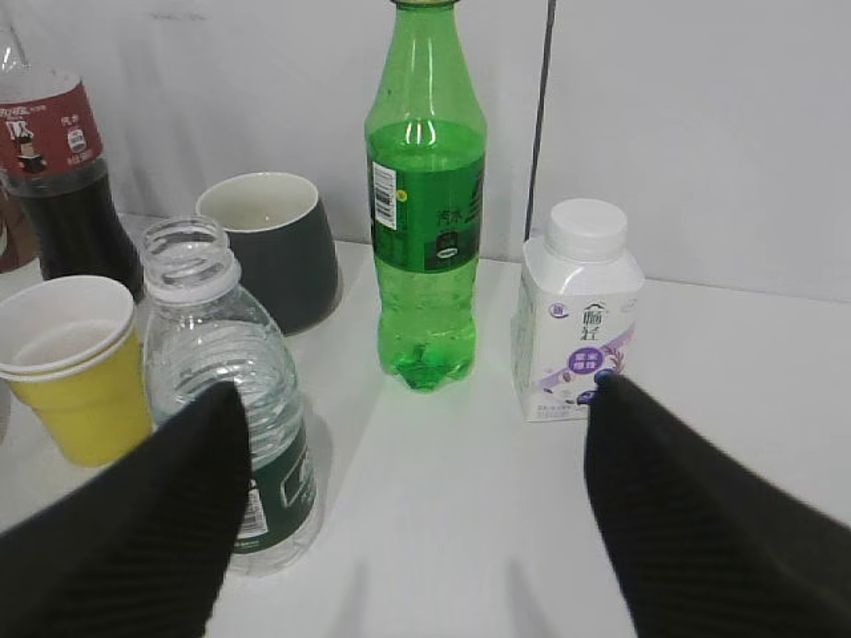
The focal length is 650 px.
(1) If something moved straight from the lens to each object at the same pace, which trip, to the bottle at (427, 129) or the dark grey mug, would be quicker?
Solution: The bottle
(2) Sliding the dark grey mug toward the bottle at (427, 129)? Push it right or left, as the camera sees it?
Solution: Right
(3) Which is horizontally closer to the image's left edge, the bottle at (427, 129) or the dark grey mug?
Solution: The dark grey mug
(4) If they were matching objects, which would take up fewer pixels in this wrist-camera shot, the dark grey mug or the bottle at (427, 129)?
Solution: The dark grey mug
